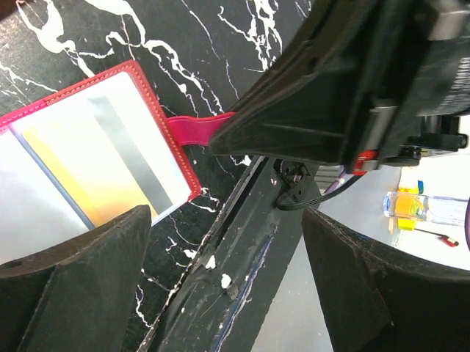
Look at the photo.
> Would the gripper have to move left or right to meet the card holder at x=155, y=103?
left
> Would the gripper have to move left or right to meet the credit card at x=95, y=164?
left
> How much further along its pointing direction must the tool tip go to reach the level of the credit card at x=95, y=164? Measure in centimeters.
3.4
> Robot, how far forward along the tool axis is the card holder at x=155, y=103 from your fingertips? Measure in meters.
0.075
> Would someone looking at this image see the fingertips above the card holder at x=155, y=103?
no
